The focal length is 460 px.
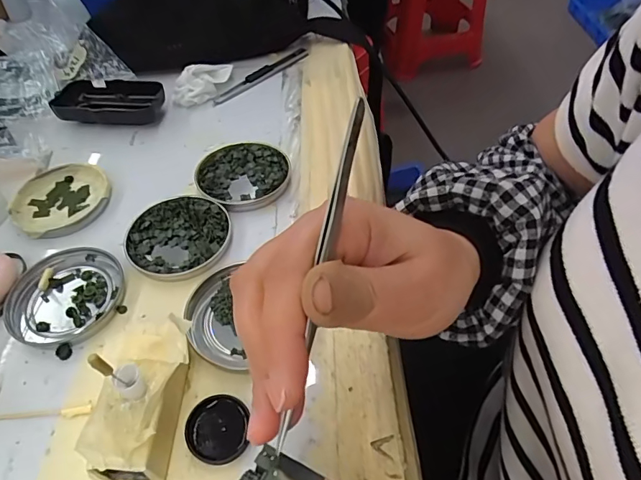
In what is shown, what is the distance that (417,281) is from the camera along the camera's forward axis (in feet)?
0.59

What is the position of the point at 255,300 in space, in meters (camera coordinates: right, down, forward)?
(-0.024, 0.022, 0.164)

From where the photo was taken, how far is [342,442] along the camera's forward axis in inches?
9.69

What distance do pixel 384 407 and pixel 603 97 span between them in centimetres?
21.2

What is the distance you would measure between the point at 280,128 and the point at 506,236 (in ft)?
0.84

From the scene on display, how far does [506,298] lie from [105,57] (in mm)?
473

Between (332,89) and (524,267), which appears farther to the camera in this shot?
(332,89)

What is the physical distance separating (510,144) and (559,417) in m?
0.21

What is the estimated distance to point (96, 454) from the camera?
201 mm

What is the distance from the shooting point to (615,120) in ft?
0.86

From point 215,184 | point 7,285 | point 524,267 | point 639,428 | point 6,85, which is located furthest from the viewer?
point 6,85

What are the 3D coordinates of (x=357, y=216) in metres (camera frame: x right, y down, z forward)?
(0.014, -0.009, 0.181)

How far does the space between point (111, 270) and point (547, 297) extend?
0.912 feet

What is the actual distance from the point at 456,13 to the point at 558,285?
7.754 ft

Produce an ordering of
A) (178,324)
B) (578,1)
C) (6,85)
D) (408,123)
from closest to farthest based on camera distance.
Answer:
(178,324) < (6,85) < (408,123) < (578,1)

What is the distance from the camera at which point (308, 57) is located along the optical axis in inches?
20.18

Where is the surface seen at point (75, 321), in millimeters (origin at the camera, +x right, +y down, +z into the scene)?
(-165, 55, 293)

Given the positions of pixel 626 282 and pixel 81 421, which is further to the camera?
pixel 81 421

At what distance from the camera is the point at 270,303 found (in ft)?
0.51

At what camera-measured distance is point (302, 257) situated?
16.0cm

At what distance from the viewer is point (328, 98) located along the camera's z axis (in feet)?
1.48

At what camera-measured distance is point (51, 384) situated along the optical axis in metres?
0.27
